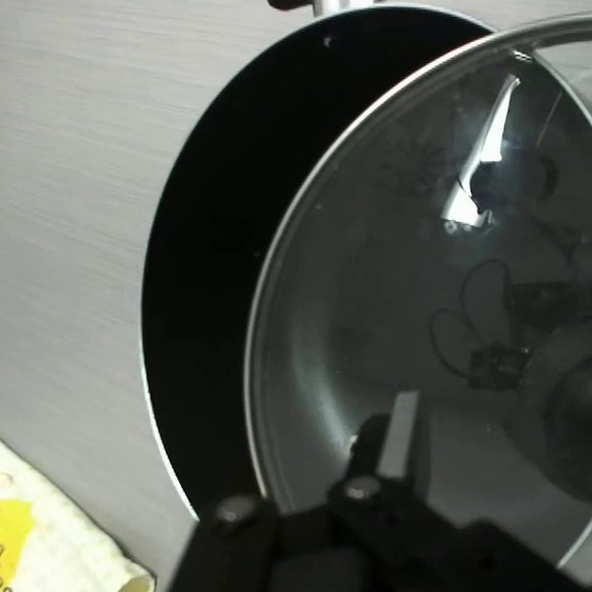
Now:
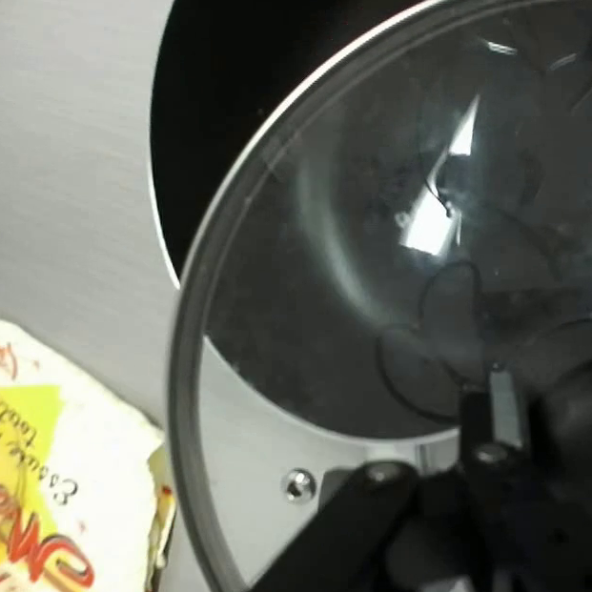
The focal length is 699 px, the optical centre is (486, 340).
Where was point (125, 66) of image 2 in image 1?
[127, 190]
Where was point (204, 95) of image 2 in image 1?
[198, 244]
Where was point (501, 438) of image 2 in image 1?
on the gripper
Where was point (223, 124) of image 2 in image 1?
[216, 270]
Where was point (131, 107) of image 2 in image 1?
[129, 229]
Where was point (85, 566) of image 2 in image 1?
out of view
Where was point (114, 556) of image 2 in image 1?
out of view
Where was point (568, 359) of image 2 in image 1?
moved
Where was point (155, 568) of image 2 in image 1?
out of view
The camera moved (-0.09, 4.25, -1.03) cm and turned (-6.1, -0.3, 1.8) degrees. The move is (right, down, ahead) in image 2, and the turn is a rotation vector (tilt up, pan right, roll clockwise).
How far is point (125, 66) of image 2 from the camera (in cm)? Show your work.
Same point in image 1: (127, 190)
Lens distortion: small
With the camera's turn undone = (127, 190) rotated by (6.1, 0.3, -1.8) degrees = (116, 122)
Shift in y = 122 − 66 = 56 px
Pixels from centre = 122 − 340 = -218 px
Depth = (focal length × move down − pixels from centre × move ahead) / shift = (699 × 4.25 − (-218) × (-1.03)) / 56 = (2970.75 − 224.54) / 56 = 2746.21 / 56 = 49.0 cm
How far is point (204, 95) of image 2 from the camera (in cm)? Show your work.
Same point in image 1: (198, 244)
Lens distortion: small
With the camera's turn undone = (198, 244) rotated by (6.1, 0.3, -1.8) degrees = (192, 176)
Shift in y = 176 − 95 = 81 px
Pixels from centre = 176 − 340 = -164 px
Depth = (focal length × move down − pixels from centre × move ahead) / shift = (699 × 4.25 − (-164) × (-1.03)) / 81 = (2970.75 − 168.92) / 81 = 2801.83 / 81 = 34.6 cm
